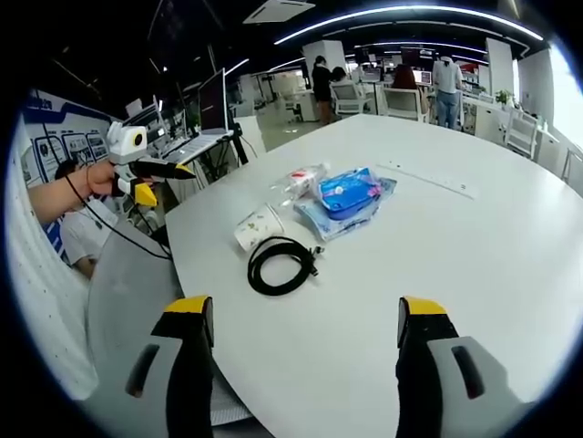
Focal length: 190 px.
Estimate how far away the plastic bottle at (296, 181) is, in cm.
45.1
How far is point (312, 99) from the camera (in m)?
3.671
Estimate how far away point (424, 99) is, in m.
1.515
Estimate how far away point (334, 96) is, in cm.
264.6
